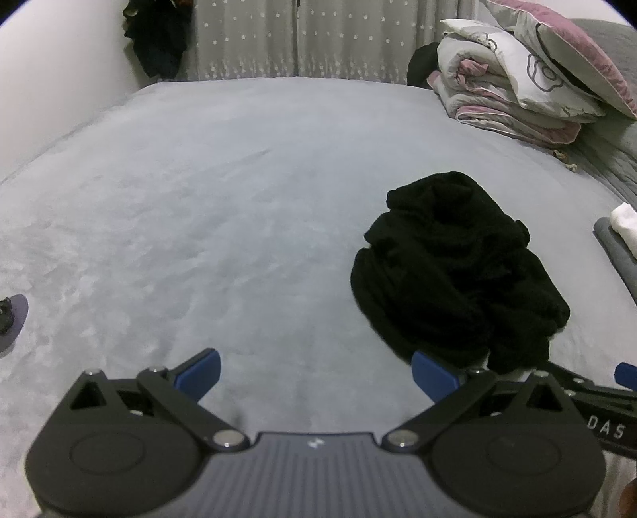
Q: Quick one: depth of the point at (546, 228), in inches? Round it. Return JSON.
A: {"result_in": 14}
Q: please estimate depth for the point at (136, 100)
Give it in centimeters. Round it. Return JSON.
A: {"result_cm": 82}
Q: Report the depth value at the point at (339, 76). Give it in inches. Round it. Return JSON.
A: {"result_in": 73}
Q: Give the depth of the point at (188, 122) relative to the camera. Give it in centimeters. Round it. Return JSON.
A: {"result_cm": 56}
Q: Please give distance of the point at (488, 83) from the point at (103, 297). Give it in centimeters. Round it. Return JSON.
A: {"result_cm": 104}
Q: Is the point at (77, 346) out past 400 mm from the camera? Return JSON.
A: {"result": false}
